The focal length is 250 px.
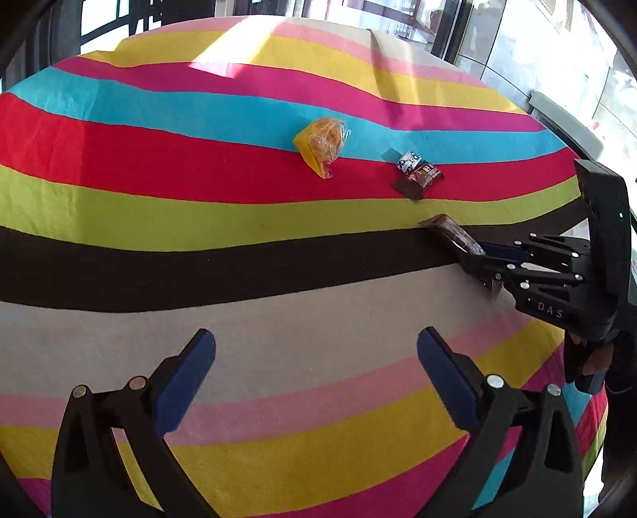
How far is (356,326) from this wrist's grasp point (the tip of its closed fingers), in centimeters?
3.1

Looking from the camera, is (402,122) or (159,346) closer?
(159,346)

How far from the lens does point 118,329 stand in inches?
4.48

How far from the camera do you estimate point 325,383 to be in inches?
4.90

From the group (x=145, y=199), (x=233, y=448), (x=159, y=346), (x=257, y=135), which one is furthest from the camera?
(x=257, y=135)

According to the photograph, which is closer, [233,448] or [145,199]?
[233,448]

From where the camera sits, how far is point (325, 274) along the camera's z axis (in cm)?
16.9

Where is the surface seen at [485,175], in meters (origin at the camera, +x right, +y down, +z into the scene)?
(0.260, -0.133, 0.297)

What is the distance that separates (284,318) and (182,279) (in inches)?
2.90

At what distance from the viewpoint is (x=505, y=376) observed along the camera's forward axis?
0.442ft

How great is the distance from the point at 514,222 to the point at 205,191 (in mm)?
389

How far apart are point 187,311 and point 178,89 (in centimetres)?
21.8

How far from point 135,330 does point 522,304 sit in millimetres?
255

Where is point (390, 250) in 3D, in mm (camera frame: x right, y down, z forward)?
(59, -9, 193)

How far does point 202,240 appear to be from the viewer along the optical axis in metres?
0.165

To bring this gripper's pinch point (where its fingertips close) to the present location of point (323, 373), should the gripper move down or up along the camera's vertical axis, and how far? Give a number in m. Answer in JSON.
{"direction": "down", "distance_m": 0.028}

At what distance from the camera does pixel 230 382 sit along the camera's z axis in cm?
11.6

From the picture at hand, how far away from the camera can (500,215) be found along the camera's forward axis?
270 mm

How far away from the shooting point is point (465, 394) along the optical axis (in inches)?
2.49

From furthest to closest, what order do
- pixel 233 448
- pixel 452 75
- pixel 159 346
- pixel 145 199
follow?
pixel 452 75 > pixel 145 199 > pixel 159 346 > pixel 233 448

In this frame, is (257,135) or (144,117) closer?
(144,117)

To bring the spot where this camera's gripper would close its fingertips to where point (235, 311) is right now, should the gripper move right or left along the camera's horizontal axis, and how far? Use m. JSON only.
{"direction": "left", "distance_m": 0.049}

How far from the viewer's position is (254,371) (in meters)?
0.122

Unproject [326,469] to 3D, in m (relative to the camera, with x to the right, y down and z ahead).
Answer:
(0.005, 0.108, 0.094)

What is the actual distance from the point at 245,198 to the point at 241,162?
3.9 centimetres

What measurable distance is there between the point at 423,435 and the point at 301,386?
8.1 cm

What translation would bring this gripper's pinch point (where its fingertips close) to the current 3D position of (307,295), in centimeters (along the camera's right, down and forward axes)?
(-0.6, -1.3, 2.7)
